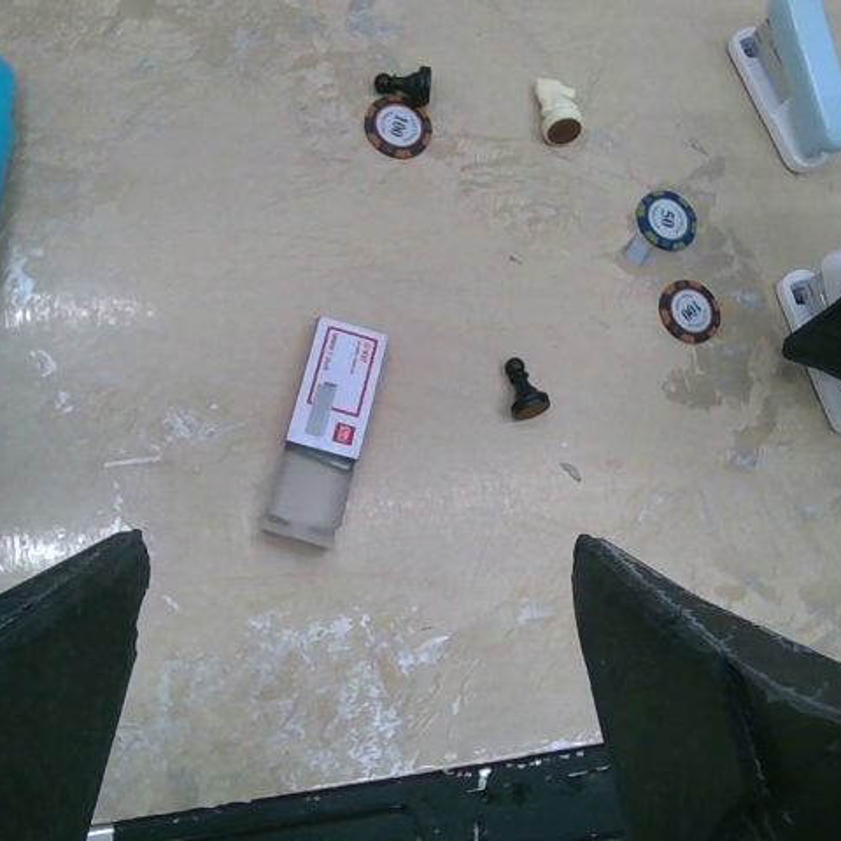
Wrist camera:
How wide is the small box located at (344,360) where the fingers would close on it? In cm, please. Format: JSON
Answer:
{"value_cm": 3.8}
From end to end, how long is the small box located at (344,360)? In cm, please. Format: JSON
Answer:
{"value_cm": 11.0}
